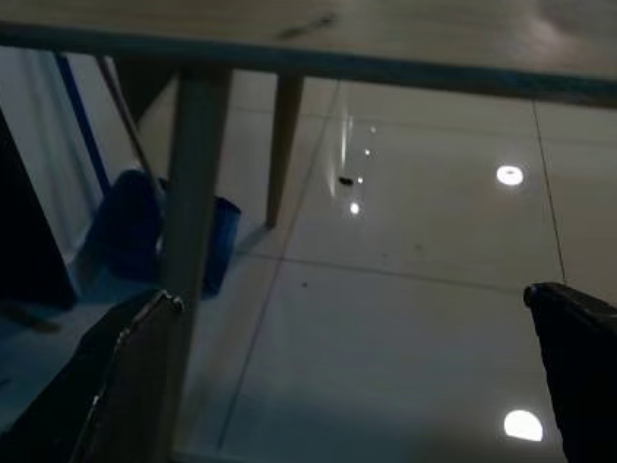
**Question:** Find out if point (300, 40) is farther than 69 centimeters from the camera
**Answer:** nope

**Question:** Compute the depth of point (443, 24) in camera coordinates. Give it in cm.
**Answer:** 39.2 centimeters

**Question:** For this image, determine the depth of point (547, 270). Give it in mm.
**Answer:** 1184 millimeters

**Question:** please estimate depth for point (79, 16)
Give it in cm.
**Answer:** 40.1 centimeters

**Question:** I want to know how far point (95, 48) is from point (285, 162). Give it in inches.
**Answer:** 28.8 inches

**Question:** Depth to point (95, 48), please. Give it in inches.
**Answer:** 15.4 inches

